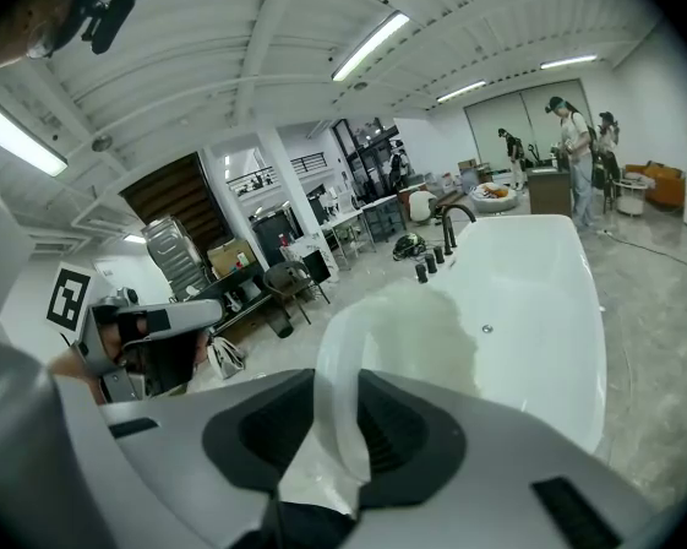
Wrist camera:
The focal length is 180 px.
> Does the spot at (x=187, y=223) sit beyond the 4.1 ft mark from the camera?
yes
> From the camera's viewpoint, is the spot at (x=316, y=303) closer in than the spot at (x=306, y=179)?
yes
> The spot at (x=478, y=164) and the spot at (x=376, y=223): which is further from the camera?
That would be the spot at (x=478, y=164).
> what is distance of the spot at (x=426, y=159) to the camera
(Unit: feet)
17.8 ft.
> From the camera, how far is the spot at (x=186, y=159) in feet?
Estimated at 6.9 ft.
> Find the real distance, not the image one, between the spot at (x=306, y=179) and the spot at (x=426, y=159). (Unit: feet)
Best guess: 18.3 ft.
